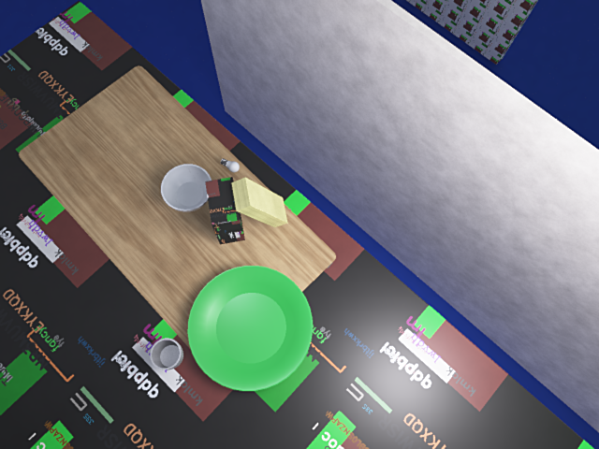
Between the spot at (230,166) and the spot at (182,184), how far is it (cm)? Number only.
11
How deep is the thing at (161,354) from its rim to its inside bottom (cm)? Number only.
4
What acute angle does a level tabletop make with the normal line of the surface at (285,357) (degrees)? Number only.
65
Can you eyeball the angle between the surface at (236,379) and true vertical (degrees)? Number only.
63
